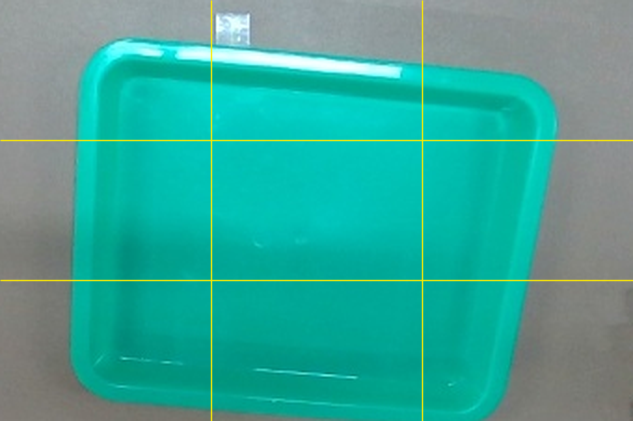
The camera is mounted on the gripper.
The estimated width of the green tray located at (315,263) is 33.2 cm.
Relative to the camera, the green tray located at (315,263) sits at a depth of 55.4 cm.
